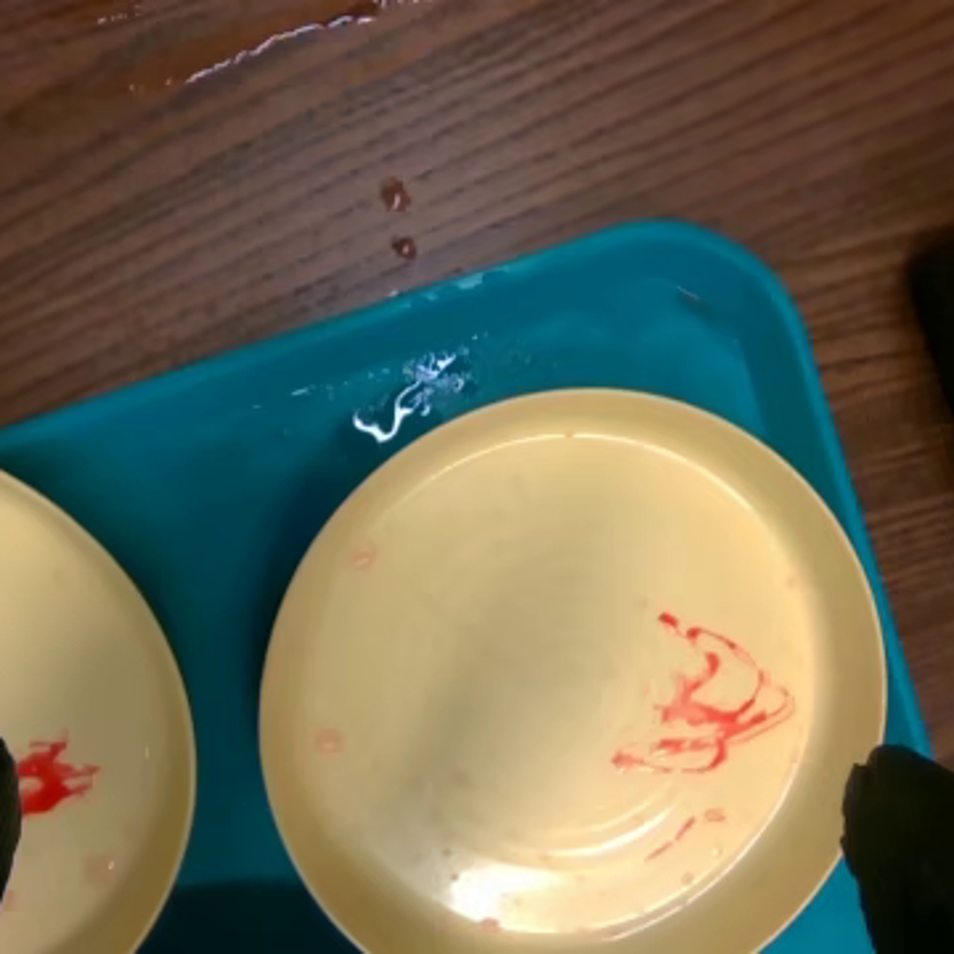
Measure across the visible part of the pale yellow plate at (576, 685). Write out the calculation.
Real span ≈ 18.7 cm
Edges: (266, 673), (883, 673)
Apparent span = 883 - 266 = 617 px
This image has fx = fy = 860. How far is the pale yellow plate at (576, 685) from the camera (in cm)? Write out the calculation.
Depth = focal length · real span / apparent span = 860 · 18.7 / 617 = 26.1 cm
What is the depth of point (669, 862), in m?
0.275
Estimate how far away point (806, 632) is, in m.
0.274
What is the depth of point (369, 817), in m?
0.261
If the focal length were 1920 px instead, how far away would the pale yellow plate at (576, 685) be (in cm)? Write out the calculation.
Depth = focal length · real span / apparent span = 1920 · 18.7 / 617 = 58.2 cm
